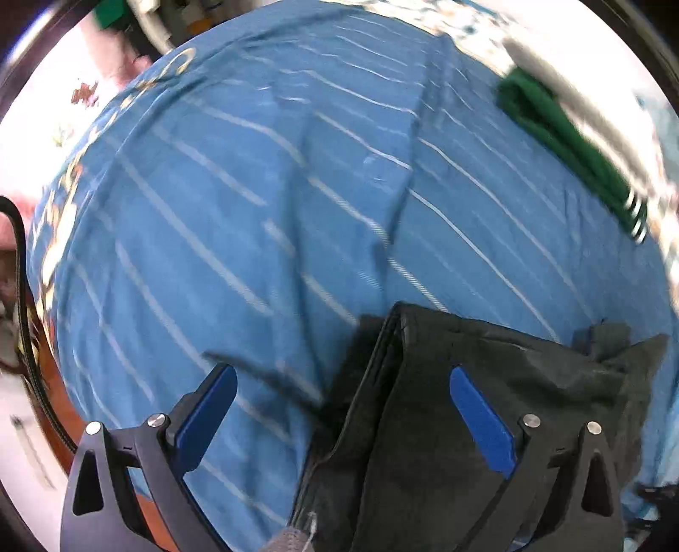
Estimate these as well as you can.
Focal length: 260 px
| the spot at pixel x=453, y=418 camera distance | 0.134 m |
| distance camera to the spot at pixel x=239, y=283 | 0.163 m |
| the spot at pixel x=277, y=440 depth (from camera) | 0.141 m |
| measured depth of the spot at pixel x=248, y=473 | 0.135 m |
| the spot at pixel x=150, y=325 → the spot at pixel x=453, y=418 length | 0.219 m |
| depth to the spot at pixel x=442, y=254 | 0.177 m |
